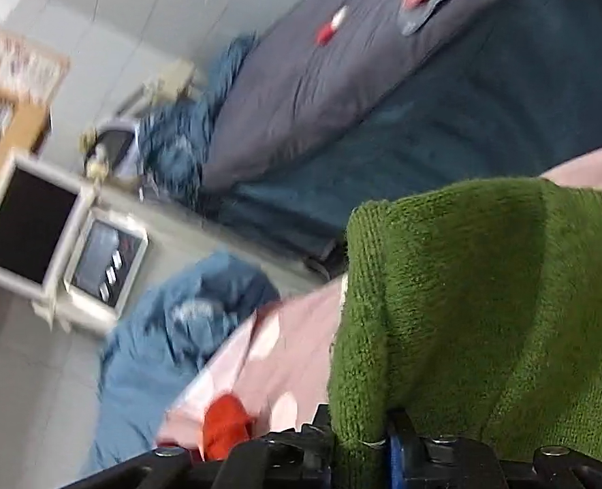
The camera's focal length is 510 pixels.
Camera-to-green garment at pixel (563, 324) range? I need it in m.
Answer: The camera is separated from the green garment at pixel (563, 324) by 0.13 m.
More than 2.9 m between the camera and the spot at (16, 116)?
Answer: No.
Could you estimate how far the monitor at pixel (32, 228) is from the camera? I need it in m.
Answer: As far as I can tell, the monitor at pixel (32, 228) is 1.25 m from the camera.
